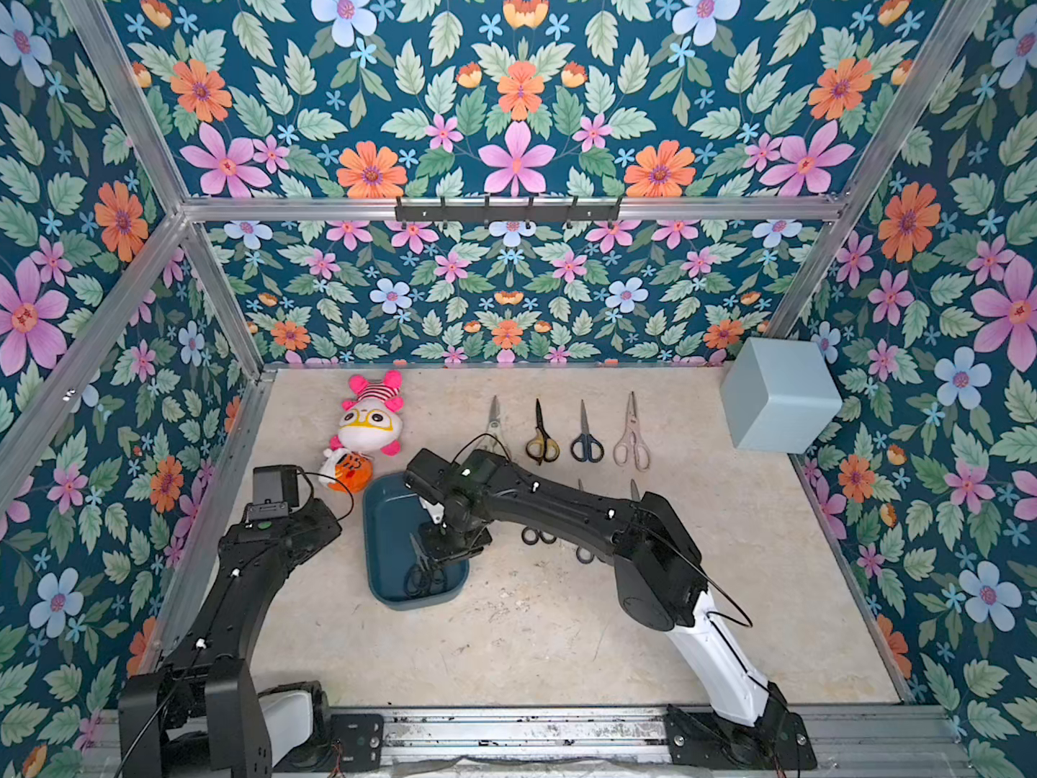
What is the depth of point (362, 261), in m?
1.056
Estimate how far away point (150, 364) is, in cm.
91.4
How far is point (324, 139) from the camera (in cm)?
87.9
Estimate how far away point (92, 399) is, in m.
0.784
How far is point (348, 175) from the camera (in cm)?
91.9
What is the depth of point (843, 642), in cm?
84.8
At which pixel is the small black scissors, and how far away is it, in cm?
(587, 446), 108.1 cm
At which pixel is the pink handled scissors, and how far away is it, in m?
(632, 448), 1.086 m
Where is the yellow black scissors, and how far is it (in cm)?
(543, 447), 107.4 cm
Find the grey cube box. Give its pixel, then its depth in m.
(779, 395), 0.969 m
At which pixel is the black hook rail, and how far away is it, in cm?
(443, 213), 94.2 cm
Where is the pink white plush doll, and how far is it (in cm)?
(369, 423), 103.1 cm
